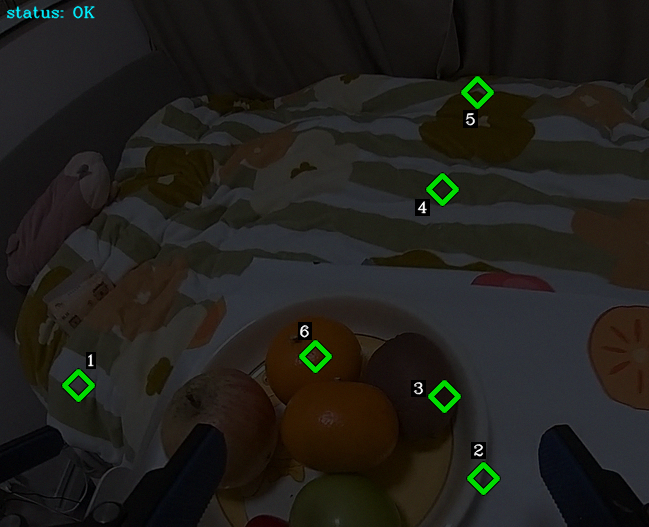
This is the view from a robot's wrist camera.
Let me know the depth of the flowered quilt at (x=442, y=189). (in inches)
26.9 inches.

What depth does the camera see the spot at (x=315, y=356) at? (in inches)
8.6 inches.

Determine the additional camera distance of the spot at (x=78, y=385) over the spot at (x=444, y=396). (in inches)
17.2 inches.

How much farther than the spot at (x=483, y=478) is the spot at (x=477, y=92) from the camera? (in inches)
25.1 inches.

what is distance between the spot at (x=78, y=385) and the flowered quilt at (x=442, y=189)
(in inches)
30.8 inches.

